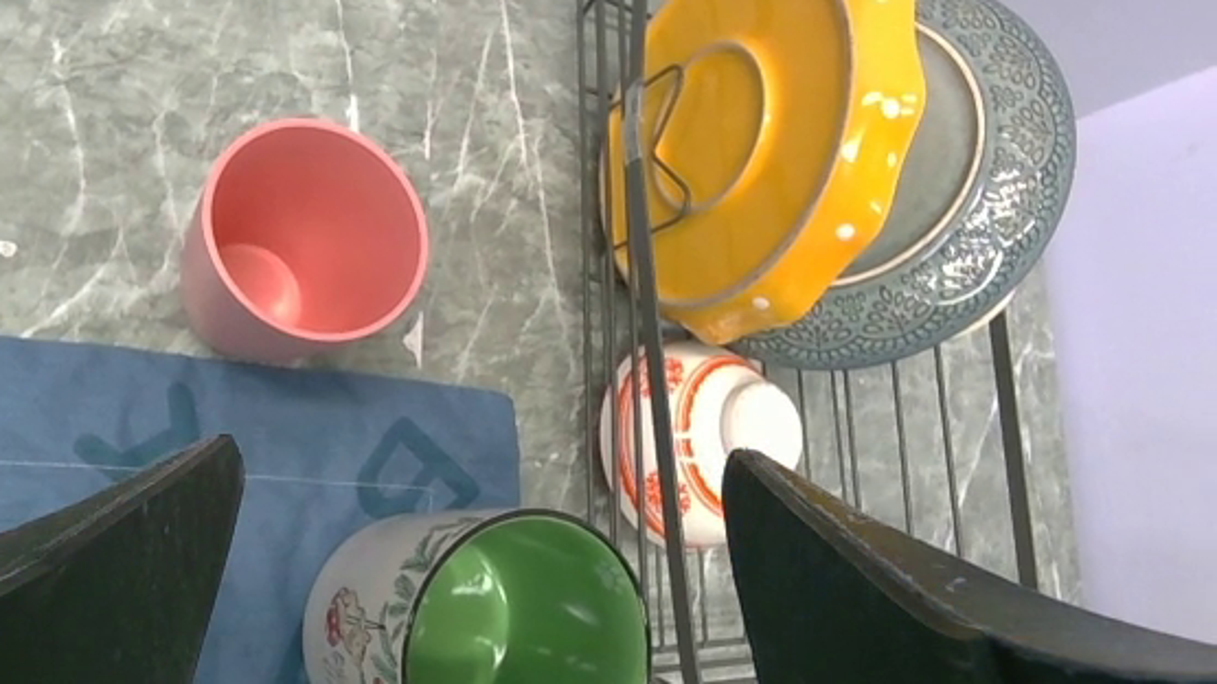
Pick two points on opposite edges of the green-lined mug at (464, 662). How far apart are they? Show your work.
Physical size: about 13.9 cm
Edges: (305, 658), (647, 668)
Size in the image = sqrt((647 - 305)^2 + (668 - 658)^2) = 342 px
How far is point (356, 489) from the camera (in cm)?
38.6
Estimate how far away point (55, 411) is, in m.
0.329
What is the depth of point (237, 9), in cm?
40.1
